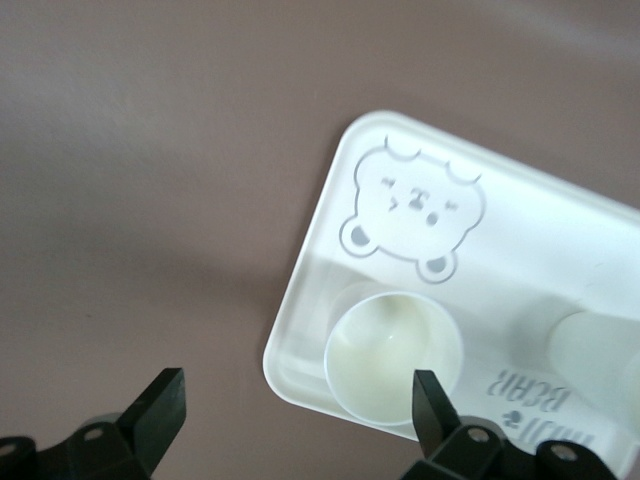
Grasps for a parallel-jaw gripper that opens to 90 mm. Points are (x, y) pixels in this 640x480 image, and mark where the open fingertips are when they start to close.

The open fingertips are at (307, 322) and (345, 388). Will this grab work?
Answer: No

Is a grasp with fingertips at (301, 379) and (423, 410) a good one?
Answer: Yes

